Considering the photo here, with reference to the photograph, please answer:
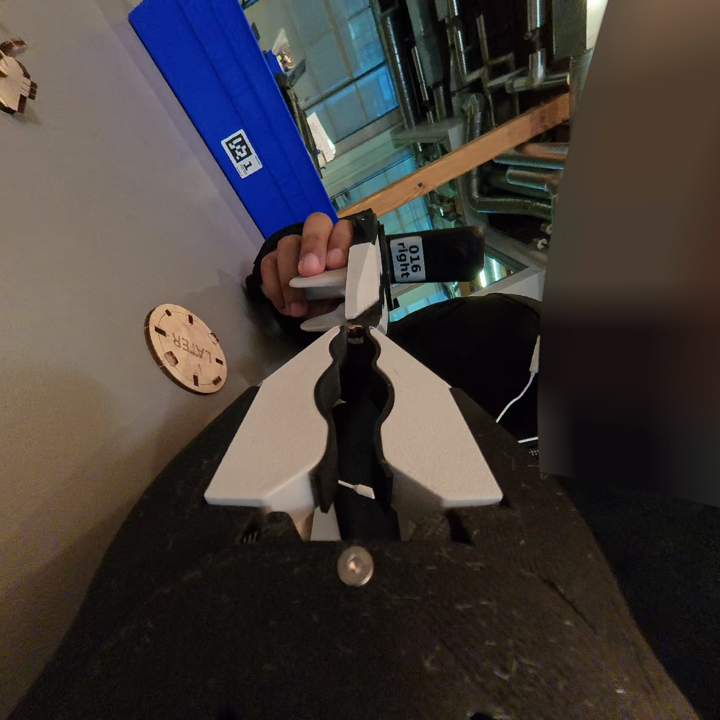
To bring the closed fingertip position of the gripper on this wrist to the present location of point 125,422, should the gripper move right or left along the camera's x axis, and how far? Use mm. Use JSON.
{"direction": "left", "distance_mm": 88}

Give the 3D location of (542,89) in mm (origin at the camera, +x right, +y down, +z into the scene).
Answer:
(1643, -2428, 2715)

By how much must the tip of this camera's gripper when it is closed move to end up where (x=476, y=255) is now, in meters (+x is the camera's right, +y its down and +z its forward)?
(0.097, -0.072, 0.099)

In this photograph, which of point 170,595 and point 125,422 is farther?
point 125,422

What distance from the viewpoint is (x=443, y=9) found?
11.158ft

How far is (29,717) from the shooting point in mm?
39

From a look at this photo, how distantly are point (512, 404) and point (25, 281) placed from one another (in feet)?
1.061

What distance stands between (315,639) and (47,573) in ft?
0.269

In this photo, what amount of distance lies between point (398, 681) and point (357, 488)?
22.8 centimetres

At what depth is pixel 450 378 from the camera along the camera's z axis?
0.316 m

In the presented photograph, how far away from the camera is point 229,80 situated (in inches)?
12.43

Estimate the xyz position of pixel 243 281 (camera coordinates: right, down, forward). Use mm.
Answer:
(-108, -73, 282)

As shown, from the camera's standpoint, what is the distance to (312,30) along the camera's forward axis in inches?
183.25

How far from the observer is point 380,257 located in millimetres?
213

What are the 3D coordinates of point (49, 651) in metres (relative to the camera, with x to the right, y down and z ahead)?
(-0.073, 0.069, 0.071)

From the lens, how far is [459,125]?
359.9 centimetres

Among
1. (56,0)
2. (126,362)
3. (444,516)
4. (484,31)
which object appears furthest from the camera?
(484,31)

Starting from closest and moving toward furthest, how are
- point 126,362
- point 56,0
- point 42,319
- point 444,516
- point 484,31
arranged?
1. point 444,516
2. point 42,319
3. point 126,362
4. point 56,0
5. point 484,31

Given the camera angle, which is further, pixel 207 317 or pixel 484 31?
pixel 484 31

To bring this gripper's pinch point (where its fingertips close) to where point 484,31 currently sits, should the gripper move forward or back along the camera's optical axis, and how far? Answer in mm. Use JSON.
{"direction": "forward", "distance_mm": 2919}

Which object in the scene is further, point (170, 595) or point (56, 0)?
point (56, 0)

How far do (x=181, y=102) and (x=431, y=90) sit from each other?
5.299 m

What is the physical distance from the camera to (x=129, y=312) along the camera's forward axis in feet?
0.453

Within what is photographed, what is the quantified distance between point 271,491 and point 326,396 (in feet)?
0.126

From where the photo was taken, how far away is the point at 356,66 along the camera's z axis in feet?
16.143

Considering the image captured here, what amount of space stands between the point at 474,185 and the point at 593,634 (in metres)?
4.366

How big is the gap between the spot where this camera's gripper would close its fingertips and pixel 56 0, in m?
0.288
